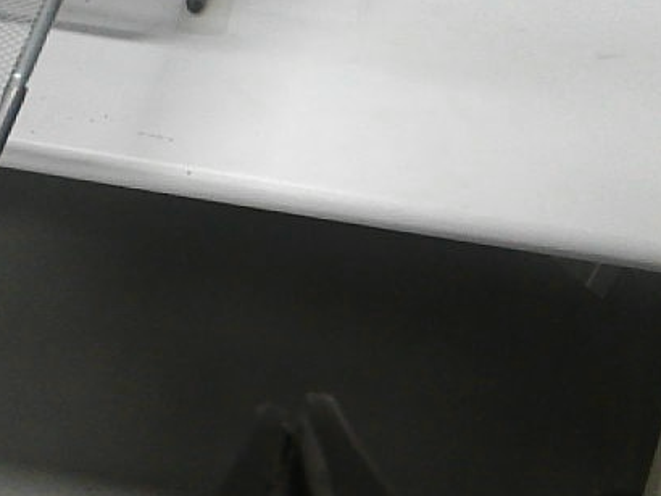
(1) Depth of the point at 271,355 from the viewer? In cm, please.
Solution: 116 cm.
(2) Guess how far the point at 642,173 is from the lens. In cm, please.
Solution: 44 cm.
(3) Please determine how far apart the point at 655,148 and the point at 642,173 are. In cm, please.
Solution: 2 cm.
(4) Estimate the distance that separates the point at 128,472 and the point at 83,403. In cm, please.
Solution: 12 cm.
